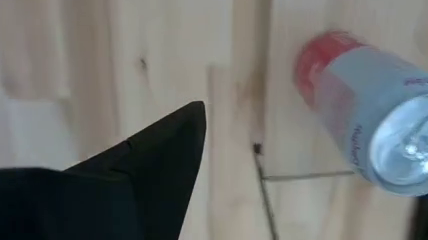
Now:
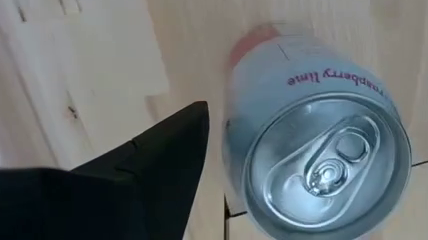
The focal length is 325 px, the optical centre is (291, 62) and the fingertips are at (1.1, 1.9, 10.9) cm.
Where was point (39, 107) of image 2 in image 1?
[116, 52]
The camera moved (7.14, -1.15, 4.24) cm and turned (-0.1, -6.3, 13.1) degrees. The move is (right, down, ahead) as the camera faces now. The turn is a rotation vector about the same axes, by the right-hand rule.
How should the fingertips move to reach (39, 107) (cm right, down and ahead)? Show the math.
Match in image 1: (116, 52)
Lens distortion: small
Corrected for the turn = (116, 52) rotated by (0.1, 6.3, -13.1) degrees = (161, 86)
Parallax in x = 161 - 39 = 122 px
Pixels from centre = 161 - 291 = -130 px
Depth = (focal length * move right - pixels from centre * move ahead) / parallax = (325 * 7.14 - (-130) * 4.24) / 122 = (2320.5 - (-551.2)) / 122 = 2871.7 / 122 = 23.5 cm
Right of the camera ≈ -18.5 cm
Down from the camera ≈ 3.3 cm
From the fingertips = (right, down, depth) - fingertips = (-18.5, 3.3, 23.5) - (1.1, 1.9, 10.9) = (-19.6, 1.4, 12.6) cm
Between the fingers? no
